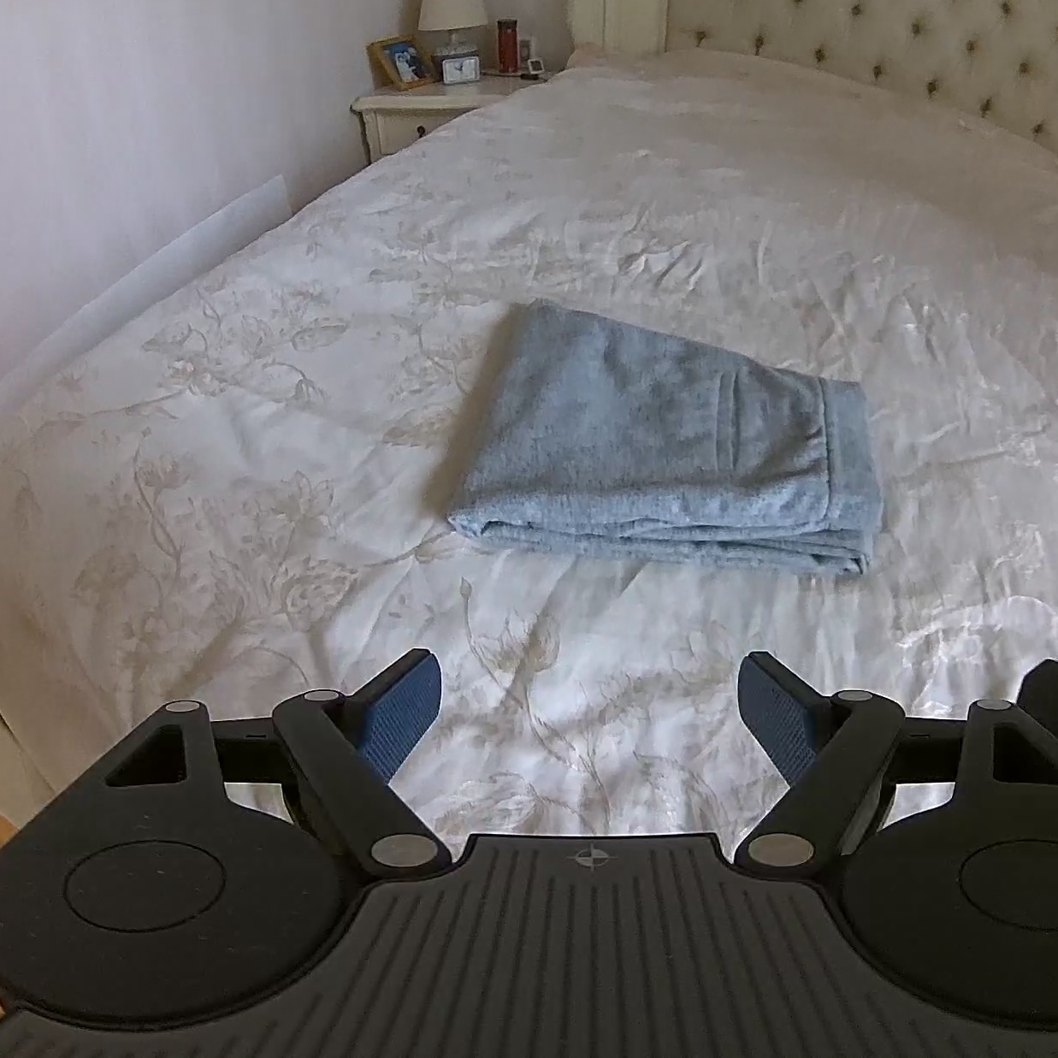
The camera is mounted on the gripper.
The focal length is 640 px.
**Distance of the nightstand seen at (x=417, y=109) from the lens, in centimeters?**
146.5 centimeters

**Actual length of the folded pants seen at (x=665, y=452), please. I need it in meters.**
0.306 meters

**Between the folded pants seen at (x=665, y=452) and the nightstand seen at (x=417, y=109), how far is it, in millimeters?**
1620 millimeters

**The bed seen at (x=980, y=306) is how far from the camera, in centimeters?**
63.0 centimeters

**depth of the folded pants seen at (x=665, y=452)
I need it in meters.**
0.432 meters

